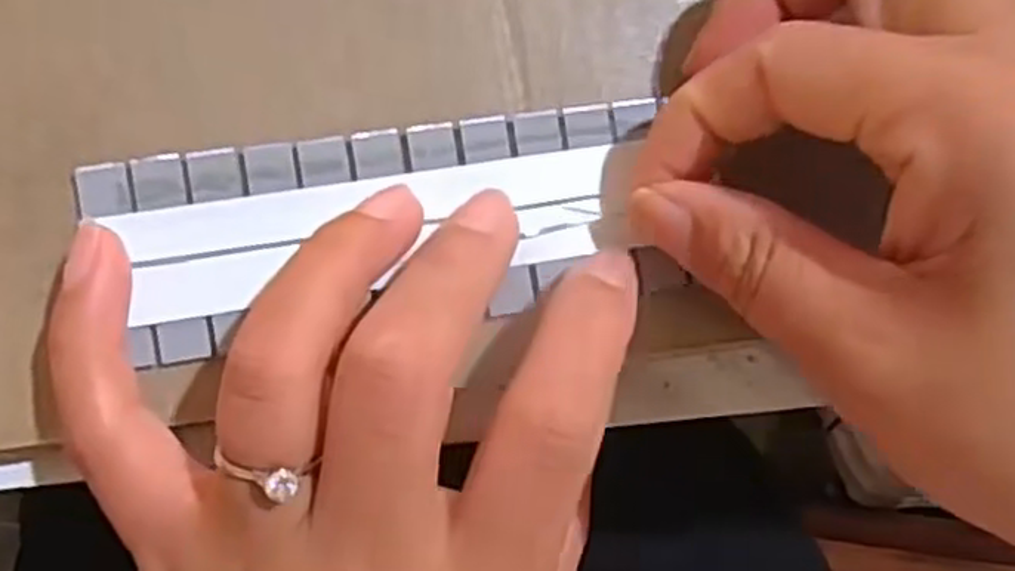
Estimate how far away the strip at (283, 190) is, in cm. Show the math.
Edges: (74, 198), (654, 117)
Physical size ≈ 11.7 cm
Size in pixels = √((654 − 74)² + (198 − 117)²) = 586 px
Focal length ≈ 980 px
Distance = focal length × physical size / size in pixels = 980 × 11.7 / 586 = 19.6 cm
